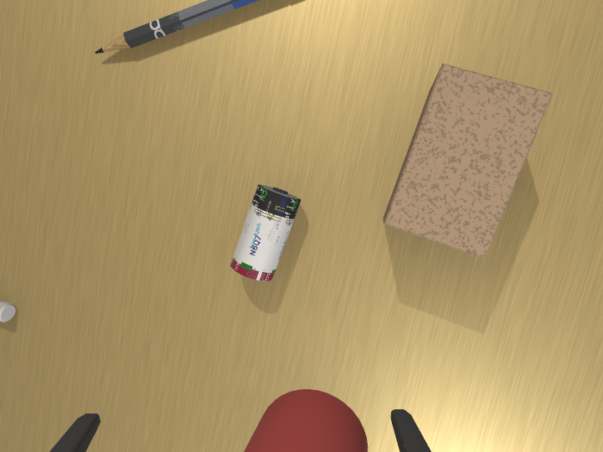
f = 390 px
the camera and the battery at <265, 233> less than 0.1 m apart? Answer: no
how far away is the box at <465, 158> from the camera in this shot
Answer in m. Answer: 0.169 m
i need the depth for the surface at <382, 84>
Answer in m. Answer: 0.218 m
